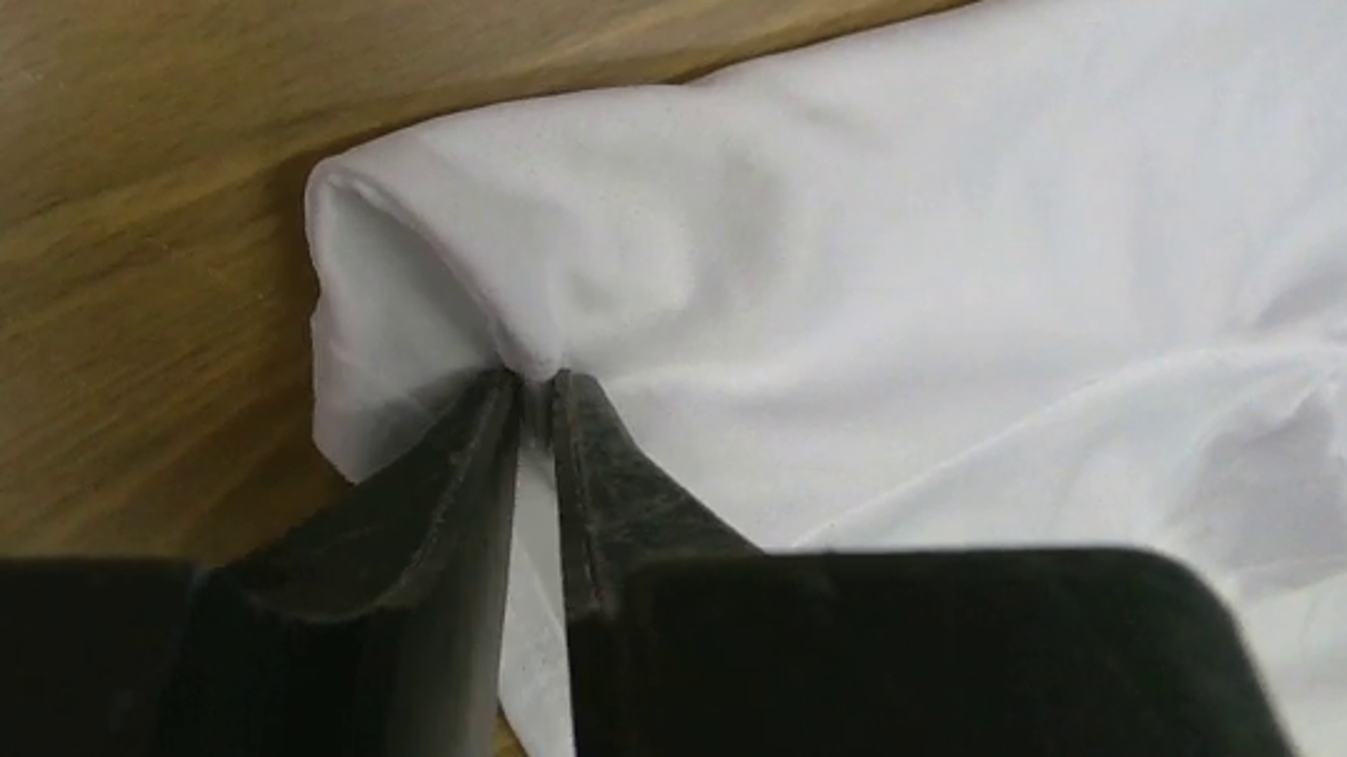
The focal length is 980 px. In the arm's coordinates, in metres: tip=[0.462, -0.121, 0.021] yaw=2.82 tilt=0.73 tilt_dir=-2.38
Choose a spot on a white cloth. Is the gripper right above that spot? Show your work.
White cloth: at (995, 273)
Where the gripper would land: (533, 387)
Gap right in the picture ≈ 0.090 m
Gap up in the picture ≈ 0.009 m
Picture right, in the arm's axes = (cos(yaw), sin(yaw)) = (cos(2.82), sin(2.82)) = (-0.949, 0.316)
Picture up, in the arm's axes = (-sin(yaw), cos(yaw)) = (-0.316, -0.949)
Move = gap right · picture right + gap up · picture up = 0.090 · (-0.949, 0.316) + 0.009 · (-0.316, -0.949) = (-0.088, 0.020) m
New position = tip + move = (0.462, -0.121) + (-0.088, 0.020) = (0.374, -0.101) m
Length of the move = √((-0.088)² + 0.020²) = 0.090 m
Lined up (within 0.02 m)? 0.090 ≥ 0.02, so no
